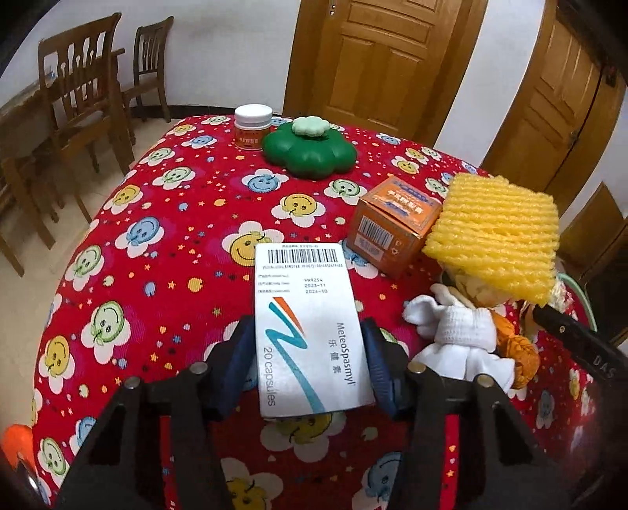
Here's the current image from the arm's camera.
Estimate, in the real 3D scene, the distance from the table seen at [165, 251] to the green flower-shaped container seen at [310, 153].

It's about 146 millimeters.

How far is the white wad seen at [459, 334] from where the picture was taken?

Roughly 95 millimeters.

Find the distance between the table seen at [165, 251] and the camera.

139 millimeters, roughly.

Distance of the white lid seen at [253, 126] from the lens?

Its depth is about 212 millimeters.

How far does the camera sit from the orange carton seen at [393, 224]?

The orange carton seen at [393, 224] sits about 129 millimeters away.

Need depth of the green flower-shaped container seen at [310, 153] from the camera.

Depth: 203 millimeters.

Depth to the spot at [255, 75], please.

About 1174 millimeters from the camera.

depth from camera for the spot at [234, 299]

Roughly 129 millimeters from the viewpoint.

